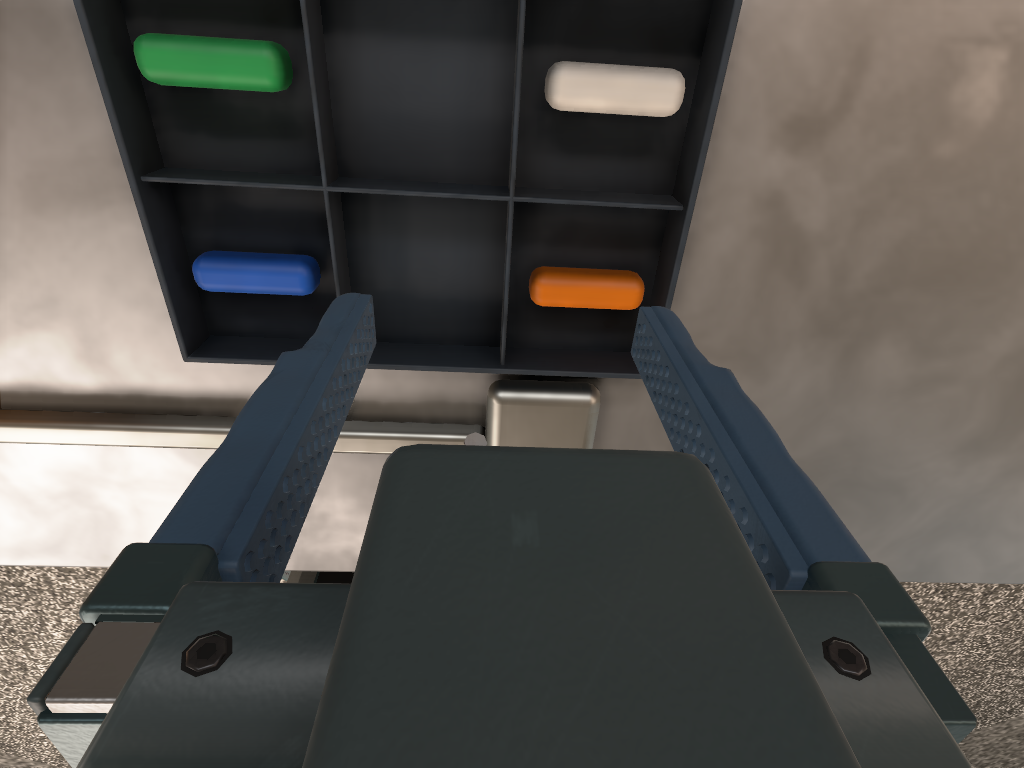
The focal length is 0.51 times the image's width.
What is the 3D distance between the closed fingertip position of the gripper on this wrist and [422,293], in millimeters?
99

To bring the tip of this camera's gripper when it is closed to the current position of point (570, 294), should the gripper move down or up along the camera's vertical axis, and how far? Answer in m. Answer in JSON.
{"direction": "up", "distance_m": 0.021}

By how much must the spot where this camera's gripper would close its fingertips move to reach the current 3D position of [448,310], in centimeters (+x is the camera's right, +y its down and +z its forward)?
(-2.9, -1.7, 9.2)

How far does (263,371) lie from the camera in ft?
0.92

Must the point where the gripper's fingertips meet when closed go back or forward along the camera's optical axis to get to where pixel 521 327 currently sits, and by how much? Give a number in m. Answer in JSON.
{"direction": "forward", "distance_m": 0.097}

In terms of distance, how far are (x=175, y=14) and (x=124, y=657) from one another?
226 millimetres

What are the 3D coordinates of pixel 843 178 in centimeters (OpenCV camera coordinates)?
(14.5, -9.0, 23.5)

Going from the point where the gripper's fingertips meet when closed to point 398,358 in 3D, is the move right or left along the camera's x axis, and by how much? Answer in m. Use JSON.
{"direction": "left", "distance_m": 0.052}

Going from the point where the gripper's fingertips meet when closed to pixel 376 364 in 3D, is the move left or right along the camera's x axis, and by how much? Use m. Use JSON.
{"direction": "left", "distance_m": 0.061}

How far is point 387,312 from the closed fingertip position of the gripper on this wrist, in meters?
0.11

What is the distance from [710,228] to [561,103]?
0.09 m

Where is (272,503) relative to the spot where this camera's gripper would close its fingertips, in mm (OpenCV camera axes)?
(-38, 38, -79)

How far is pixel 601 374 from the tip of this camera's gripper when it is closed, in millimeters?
99

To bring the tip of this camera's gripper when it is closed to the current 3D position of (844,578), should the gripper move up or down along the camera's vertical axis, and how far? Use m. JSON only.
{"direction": "down", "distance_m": 0.047}

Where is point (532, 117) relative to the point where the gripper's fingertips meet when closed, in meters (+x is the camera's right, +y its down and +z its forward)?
(0.010, -0.089, 0.048)

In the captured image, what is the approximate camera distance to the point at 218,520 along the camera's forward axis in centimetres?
8.2

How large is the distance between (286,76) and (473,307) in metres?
0.12

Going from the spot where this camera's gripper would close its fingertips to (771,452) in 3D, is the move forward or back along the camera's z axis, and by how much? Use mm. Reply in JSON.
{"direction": "back", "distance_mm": 62}

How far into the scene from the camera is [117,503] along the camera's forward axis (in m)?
0.33

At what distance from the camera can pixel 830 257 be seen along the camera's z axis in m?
0.25
